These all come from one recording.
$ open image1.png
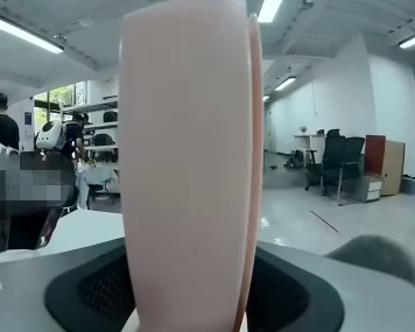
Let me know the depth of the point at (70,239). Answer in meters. 0.42 metres
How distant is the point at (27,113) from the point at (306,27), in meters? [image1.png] 8.03 metres
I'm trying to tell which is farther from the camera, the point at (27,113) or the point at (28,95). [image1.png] the point at (27,113)
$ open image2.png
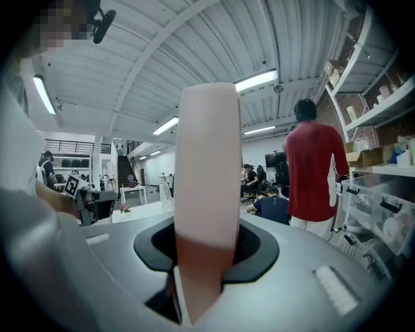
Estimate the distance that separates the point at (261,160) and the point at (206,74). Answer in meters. 4.93 metres
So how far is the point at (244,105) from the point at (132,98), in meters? 2.99 metres
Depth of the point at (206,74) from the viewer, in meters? 1.49 metres
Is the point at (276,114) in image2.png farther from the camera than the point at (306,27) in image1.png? yep
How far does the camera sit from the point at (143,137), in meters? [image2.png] 3.83 metres
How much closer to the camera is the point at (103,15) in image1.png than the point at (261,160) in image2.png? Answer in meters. 3.31 metres
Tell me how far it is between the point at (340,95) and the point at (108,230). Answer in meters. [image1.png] 4.41 metres
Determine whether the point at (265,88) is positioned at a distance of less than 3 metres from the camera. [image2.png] yep
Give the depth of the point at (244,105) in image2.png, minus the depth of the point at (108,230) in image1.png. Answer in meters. 2.05 metres
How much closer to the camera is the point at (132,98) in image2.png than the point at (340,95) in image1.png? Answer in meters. 1.42 metres
